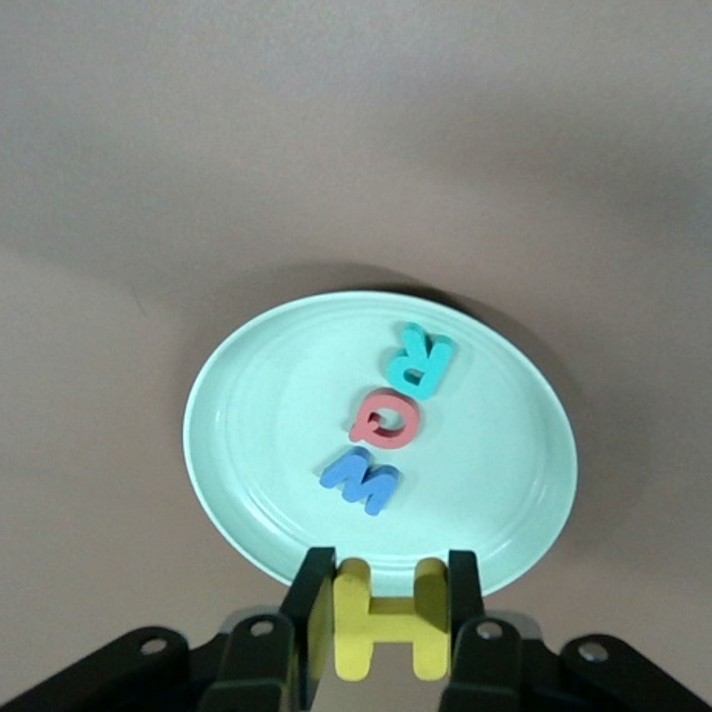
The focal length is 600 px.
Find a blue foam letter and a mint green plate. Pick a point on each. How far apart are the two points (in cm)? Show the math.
Blue foam letter: at (366, 485), depth ≈ 32.4 cm
Mint green plate: at (486, 488), depth ≈ 32.8 cm
Difference across the image ≈ 6.5 cm
Depth difference = 32.8 - 32.4 = 0.4 cm
Total distance = sqrt(difference across the image^2 + depth difference^2) = sqrt(6.5^2 + 0.4^2) = 6.5 cm
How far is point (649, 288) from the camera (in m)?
0.271
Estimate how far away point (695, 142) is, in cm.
24.1
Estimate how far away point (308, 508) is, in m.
0.344
